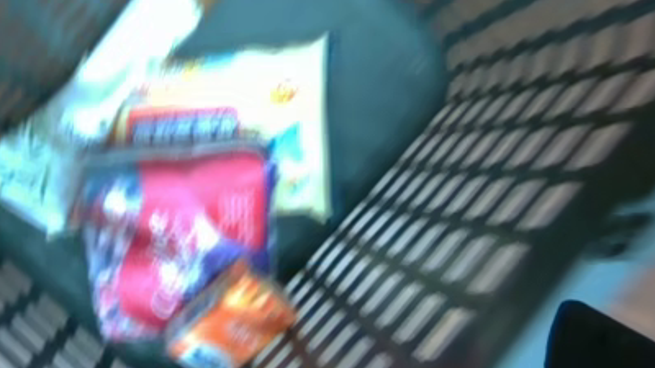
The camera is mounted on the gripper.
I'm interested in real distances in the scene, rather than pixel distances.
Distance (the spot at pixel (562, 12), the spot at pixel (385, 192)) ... 6 inches
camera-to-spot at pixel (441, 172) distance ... 14 inches
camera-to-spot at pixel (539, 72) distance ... 13 inches
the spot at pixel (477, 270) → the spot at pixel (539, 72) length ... 6 inches
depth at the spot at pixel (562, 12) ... 13 inches
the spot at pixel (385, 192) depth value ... 16 inches
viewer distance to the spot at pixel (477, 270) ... 10 inches
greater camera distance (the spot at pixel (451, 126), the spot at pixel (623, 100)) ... the spot at pixel (451, 126)
